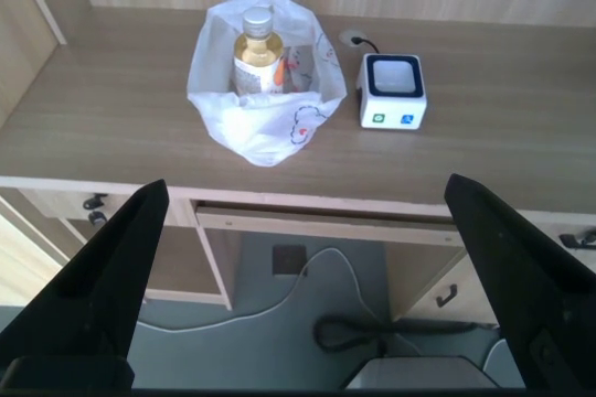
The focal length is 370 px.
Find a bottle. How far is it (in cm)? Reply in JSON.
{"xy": [257, 44], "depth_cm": 48.7}
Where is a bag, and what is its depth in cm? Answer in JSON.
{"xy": [263, 125], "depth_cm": 50.3}
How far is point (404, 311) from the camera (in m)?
1.009
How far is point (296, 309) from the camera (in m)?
1.160
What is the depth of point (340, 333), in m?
1.117
